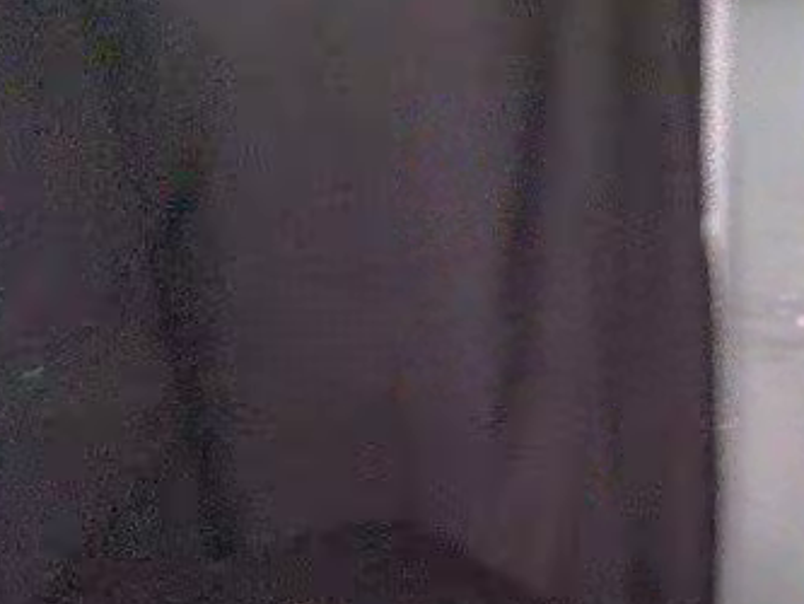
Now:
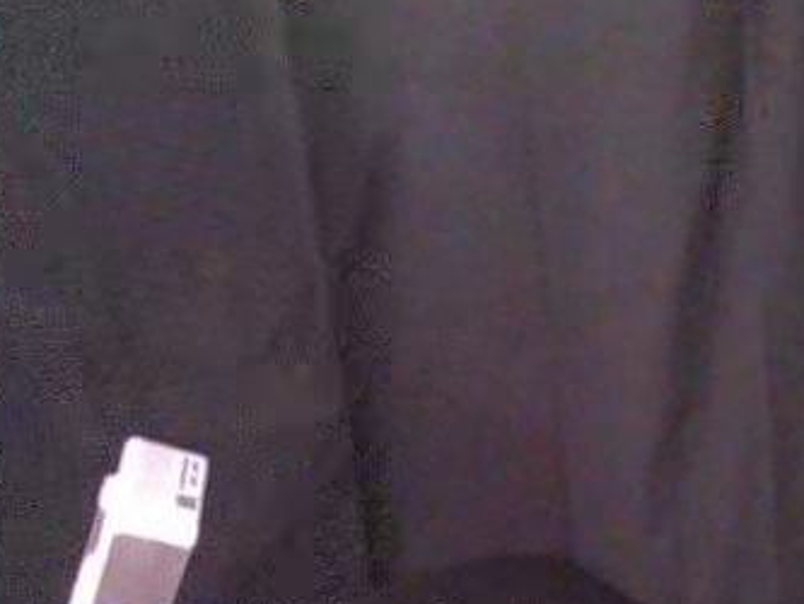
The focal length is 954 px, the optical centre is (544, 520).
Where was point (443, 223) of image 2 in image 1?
[263, 190]
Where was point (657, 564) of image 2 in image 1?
[501, 522]
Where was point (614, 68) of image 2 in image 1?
[427, 34]
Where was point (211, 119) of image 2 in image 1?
[6, 84]
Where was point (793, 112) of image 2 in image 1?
[605, 78]
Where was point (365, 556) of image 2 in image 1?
[206, 528]
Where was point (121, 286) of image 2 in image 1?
out of view
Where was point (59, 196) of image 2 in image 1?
out of view
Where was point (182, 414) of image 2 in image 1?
out of view
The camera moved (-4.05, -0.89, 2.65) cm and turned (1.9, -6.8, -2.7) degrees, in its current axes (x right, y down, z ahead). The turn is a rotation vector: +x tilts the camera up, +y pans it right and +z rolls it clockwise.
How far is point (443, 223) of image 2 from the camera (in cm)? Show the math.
In image 1: (263, 190)
Lens distortion: small
Corrected for the turn = (263, 190) rotated by (-1.9, 6.8, 2.7) degrees = (399, 223)
Parallax in x = 399 - 443 = -44 px
Pixels from centre = 399 - 544 = -145 px
Depth = (focal length * move right - pixels from centre * move ahead) / parallax = (954 * (-4.05) - (-145) * 2.65) / (-44) = (-3863.7 - (-384.25)) / (-44) = -3479.45 / (-44) = 79.1 cm
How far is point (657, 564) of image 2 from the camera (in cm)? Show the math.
In image 1: (501, 522)
Lens distortion: small
Corrected for the turn = (501, 522) rotated by (-1.9, 6.8, 2.7) degrees = (614, 554)
Parallax in x = 614 - 657 = -43 px
Pixels from centre = 614 - 544 = 70 px
Depth = (focal length * move right - pixels from centre * move ahead) / parallax = (954 * (-4.05) - 70 * 2.65) / (-43) = (-3863.7 - 185.5) / (-43) = -4049.2 / (-43) = 94.2 cm
